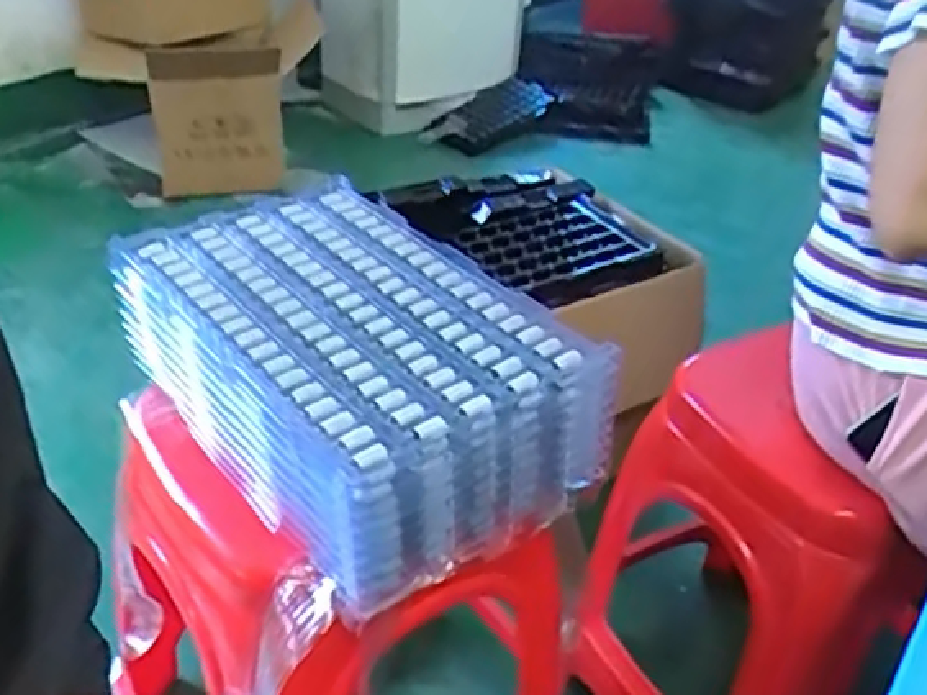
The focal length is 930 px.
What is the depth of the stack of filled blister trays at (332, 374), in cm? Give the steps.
Edge pixels: (204, 214), (489, 553)
True span ≈ 36.0 cm
Span in pixels = √((489 - 204)² + (553 - 214)²) = 443 px
Depth = focal length × true span / span in pixels = 930 × 36.0 / 443 = 75.6 cm
